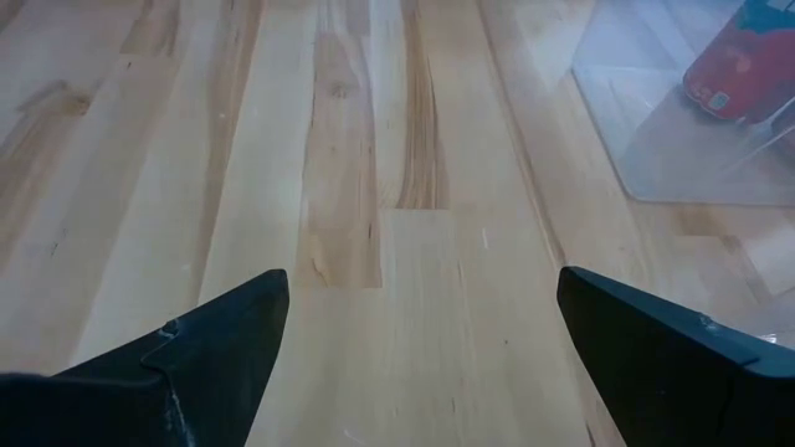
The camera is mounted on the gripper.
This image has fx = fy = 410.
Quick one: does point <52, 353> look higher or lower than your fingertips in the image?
Lower
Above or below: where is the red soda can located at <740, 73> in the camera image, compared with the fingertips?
Above
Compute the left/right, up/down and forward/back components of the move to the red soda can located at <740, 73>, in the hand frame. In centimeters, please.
Right: 24.1 centimetres; up: 5.5 centimetres; forward: 21.4 centimetres
